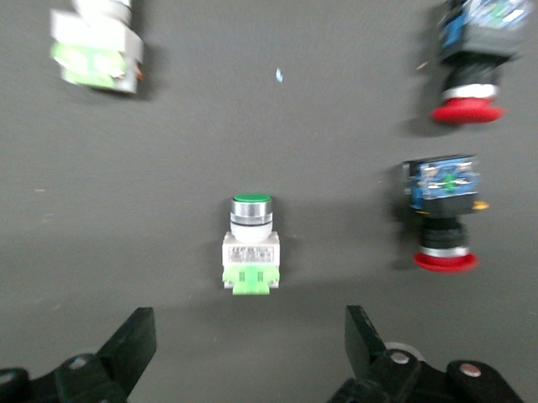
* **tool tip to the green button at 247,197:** 3in.
